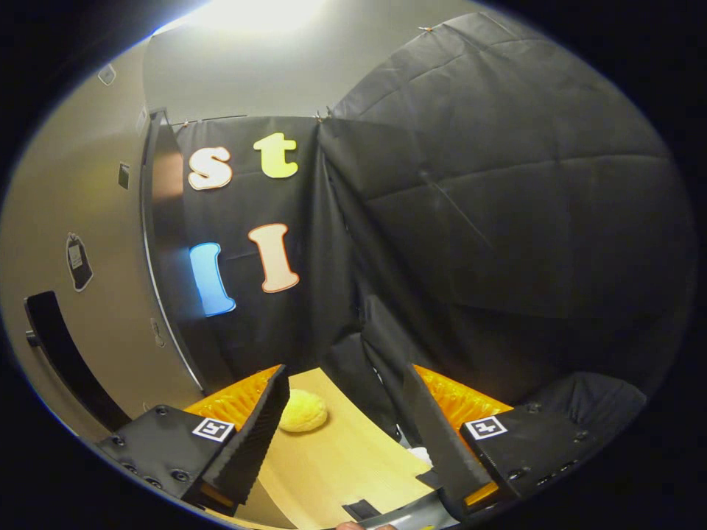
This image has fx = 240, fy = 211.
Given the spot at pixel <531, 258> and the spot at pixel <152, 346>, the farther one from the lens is the spot at pixel <531, 258>.
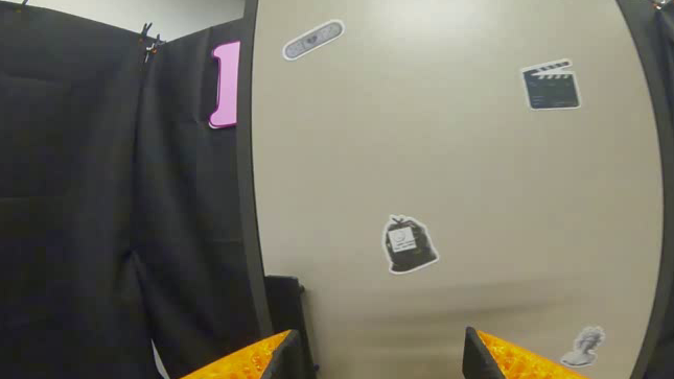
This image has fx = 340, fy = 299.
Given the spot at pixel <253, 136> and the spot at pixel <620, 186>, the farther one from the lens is the spot at pixel <253, 136>.
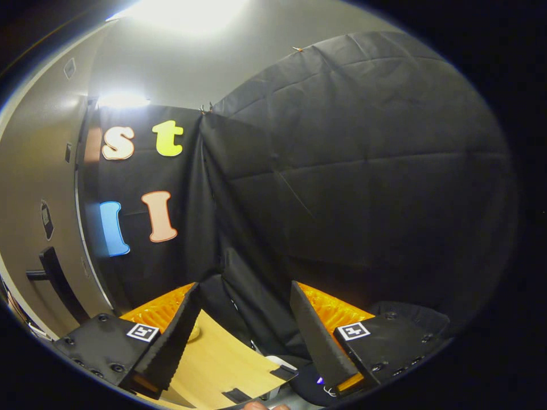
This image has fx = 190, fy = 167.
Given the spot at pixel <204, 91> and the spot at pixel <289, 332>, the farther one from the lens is the spot at pixel <204, 91>.
